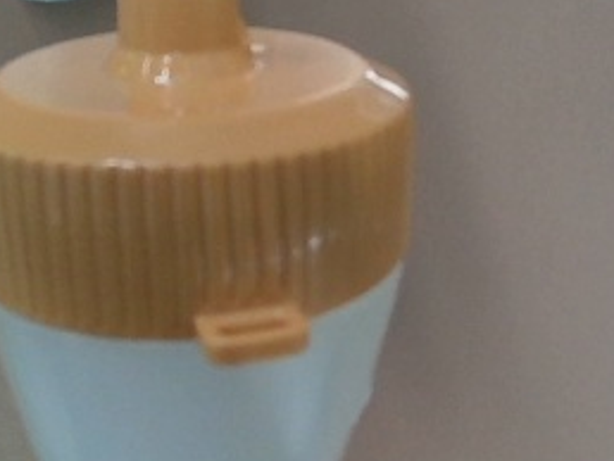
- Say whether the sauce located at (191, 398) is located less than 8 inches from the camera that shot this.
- Yes
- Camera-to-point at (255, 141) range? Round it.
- Approx. 3 inches
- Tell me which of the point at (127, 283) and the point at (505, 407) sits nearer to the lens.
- The point at (127, 283)
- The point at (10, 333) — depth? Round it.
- Approx. 4 inches
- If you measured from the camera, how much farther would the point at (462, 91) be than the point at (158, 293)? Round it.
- Approx. 8 inches
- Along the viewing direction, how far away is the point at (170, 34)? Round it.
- Approx. 8 inches
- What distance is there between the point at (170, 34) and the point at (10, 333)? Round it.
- Approx. 5 inches
